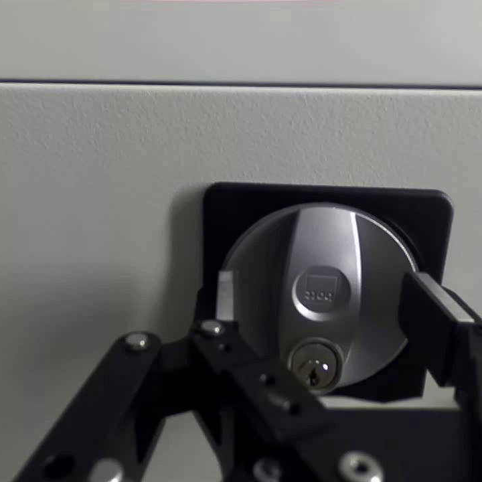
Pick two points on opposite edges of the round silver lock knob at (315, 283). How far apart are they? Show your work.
True span ~ 7.7 cm
Opposite edges: (245, 232), (404, 347)
Span in the image = sqrt((404 - 245)**2 + (347 - 232)**2) = 196 px
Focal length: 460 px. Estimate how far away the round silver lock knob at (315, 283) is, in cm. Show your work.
Depth = focal length * true span / span in the image = 460 * 7.7 / 196 = 18.1 cm
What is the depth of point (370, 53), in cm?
19.0
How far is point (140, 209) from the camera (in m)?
0.193
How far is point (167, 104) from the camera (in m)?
0.184
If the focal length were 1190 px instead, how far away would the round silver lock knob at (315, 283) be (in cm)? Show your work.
Depth = focal length * true span / span in the image = 1190 * 7.7 / 196 = 46.8 cm
